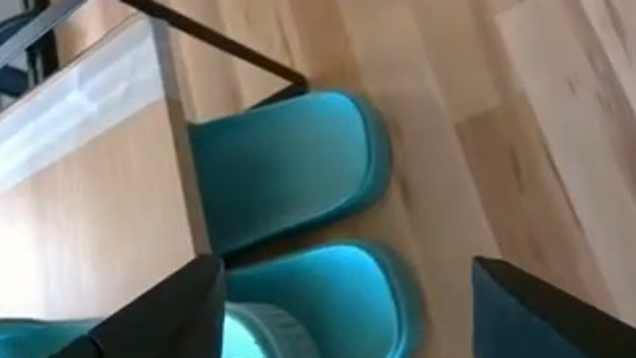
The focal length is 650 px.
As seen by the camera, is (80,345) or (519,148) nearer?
(80,345)

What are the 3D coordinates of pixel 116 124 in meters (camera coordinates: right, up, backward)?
(-0.099, 0.027, -0.313)

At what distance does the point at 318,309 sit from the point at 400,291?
0.049 meters

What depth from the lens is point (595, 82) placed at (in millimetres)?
334

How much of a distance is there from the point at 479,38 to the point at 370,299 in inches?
6.30

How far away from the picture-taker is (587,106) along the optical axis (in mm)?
334

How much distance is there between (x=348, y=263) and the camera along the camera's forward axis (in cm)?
35.8

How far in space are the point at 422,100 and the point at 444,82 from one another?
0.016 m

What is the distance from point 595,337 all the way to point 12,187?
33.8 cm

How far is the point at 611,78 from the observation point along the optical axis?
33.1 centimetres

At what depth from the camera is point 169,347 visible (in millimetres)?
71

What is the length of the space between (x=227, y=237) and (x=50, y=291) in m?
0.126

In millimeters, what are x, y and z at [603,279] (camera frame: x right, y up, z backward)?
(140, -49, -319)

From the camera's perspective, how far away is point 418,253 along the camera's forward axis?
1.218ft

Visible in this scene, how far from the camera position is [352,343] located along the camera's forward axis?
352 mm

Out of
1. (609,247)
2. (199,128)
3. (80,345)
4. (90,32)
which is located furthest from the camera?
(90,32)

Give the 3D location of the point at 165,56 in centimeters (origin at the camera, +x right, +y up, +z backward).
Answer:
(-7.4, 6.0, -31.2)

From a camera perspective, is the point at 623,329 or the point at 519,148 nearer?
the point at 623,329

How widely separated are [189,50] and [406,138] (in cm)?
19.7

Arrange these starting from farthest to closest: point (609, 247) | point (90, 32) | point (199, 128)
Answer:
point (90, 32) > point (199, 128) > point (609, 247)

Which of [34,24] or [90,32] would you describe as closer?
[34,24]

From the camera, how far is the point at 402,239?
1.239 ft

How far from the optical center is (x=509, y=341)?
0.089m
